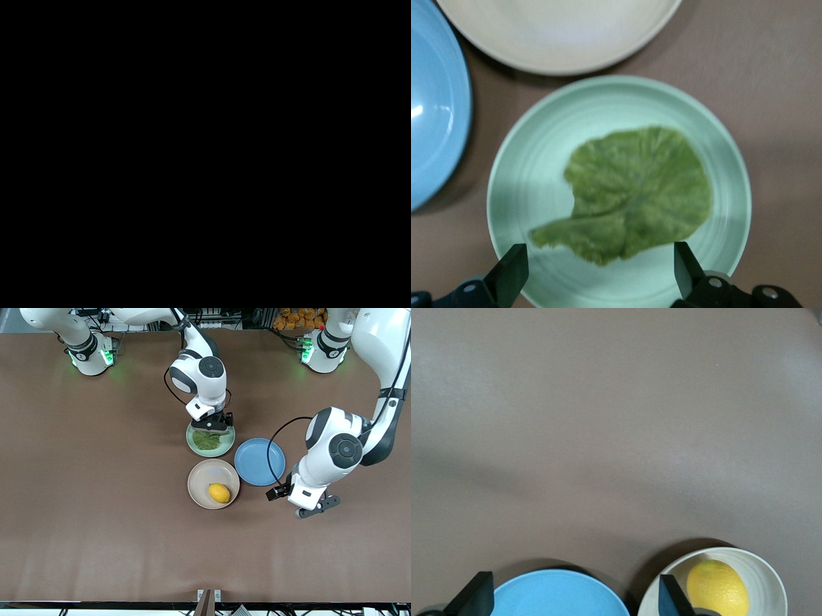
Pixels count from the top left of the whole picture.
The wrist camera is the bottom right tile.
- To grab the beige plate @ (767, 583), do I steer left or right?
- right
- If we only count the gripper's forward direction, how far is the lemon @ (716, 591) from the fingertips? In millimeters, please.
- 132 millimeters
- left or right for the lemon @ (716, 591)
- right
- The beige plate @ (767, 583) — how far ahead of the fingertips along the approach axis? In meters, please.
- 0.183 meters
